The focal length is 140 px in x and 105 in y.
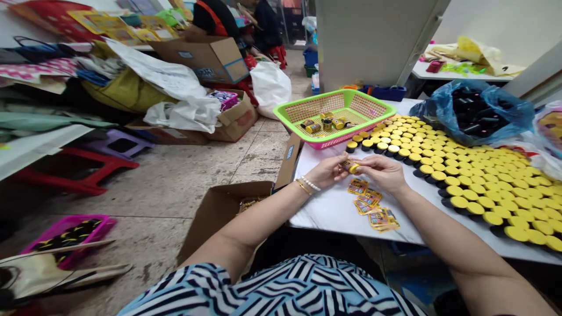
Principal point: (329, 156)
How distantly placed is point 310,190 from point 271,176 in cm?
93.0

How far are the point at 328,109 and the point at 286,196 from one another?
46.4cm

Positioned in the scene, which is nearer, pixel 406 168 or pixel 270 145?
pixel 406 168

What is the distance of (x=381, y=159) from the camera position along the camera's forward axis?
30.5cm

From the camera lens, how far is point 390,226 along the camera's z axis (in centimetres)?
31.4

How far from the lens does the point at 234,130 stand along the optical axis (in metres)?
1.30

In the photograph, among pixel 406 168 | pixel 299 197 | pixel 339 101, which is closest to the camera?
pixel 299 197

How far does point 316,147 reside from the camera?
449 mm

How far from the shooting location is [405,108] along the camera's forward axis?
641mm

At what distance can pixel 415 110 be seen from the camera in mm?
563

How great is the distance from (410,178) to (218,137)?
5.129 feet

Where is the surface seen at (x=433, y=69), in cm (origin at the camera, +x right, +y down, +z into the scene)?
(65.0, -72.3, 89.0)

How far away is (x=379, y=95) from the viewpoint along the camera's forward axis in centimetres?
70.4

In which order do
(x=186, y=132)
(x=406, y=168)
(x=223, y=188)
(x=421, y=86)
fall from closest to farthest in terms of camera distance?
(x=406, y=168), (x=223, y=188), (x=421, y=86), (x=186, y=132)

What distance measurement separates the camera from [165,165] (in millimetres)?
1304

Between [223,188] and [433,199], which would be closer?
[433,199]

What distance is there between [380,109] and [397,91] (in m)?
0.29

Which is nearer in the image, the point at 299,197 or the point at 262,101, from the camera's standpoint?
the point at 299,197

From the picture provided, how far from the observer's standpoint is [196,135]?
1.28 meters

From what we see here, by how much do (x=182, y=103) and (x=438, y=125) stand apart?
68.79 inches

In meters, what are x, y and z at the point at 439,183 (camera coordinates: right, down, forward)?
(0.294, 0.097, 0.380)

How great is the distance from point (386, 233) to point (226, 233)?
32.6 cm

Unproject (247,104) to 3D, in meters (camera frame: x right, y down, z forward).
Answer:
(-0.788, -0.664, 1.359)
